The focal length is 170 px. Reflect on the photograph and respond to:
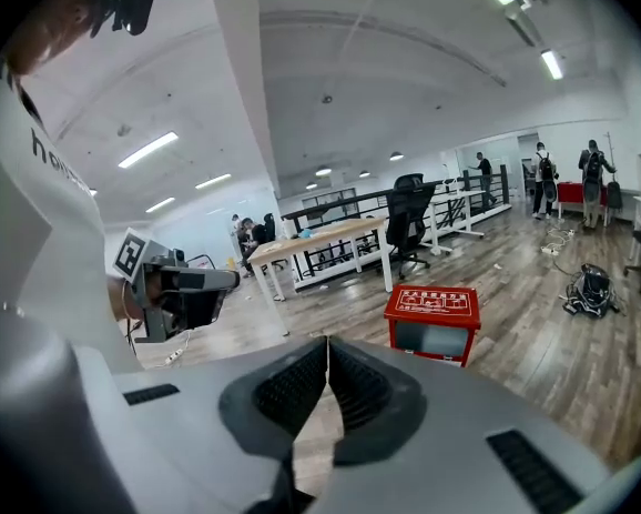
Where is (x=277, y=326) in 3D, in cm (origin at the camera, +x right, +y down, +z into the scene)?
(-43.1, 69.9, 159.5)

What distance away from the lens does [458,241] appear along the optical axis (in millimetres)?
2238

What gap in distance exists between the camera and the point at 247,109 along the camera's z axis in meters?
1.27

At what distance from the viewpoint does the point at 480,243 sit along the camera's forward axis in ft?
6.24

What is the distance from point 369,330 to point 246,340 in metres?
1.17

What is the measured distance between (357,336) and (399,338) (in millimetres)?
608

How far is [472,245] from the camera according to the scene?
1933 mm

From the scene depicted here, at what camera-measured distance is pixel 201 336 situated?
1703 millimetres

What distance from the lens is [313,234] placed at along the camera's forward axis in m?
1.51

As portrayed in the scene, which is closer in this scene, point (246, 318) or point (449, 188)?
point (246, 318)

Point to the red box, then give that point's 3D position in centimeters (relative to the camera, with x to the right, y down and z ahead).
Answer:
(433, 319), at (40.2, 22.5, 51.1)

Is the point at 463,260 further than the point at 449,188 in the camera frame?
No

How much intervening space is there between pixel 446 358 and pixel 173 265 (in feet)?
2.98

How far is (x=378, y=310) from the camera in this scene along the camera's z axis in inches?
55.78

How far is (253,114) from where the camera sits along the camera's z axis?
1.39 meters

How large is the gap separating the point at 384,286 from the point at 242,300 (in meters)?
2.08

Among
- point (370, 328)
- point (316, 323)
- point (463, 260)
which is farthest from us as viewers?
point (463, 260)

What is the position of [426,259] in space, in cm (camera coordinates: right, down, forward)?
(143.8, 3.3, 204.0)
